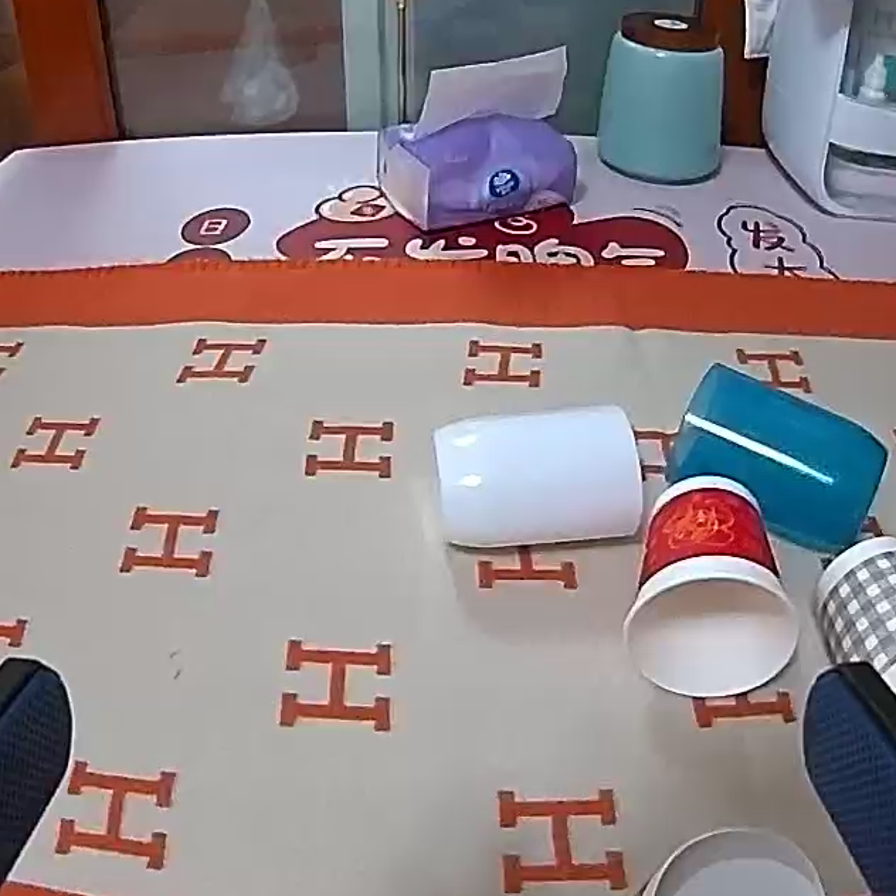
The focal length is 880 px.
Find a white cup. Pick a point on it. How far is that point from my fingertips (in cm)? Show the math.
Where the fingertips would meet: pixel (425, 650), depth ≈ 13.1 cm
White cup: pixel (539, 477), depth ≈ 38.6 cm
Ahead = object depth - fingertip depth = 38.6 - 13.1 = 25.5 cm
Right of the fingertips ≈ 5.0 cm
Down from the fingertips ≈ -1.1 cm
Total distance = √(ahead² + right² + down²) = √(25.5² + 5.0² + (-1.1)²) = 26.0 cm
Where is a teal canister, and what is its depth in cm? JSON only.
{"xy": [659, 101], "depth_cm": 68.4}
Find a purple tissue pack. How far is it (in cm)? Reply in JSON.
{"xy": [475, 165], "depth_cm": 64.4}
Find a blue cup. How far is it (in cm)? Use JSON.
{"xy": [780, 455], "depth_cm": 39.1}
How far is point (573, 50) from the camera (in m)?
0.811
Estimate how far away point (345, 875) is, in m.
0.291
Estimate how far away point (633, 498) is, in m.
0.384
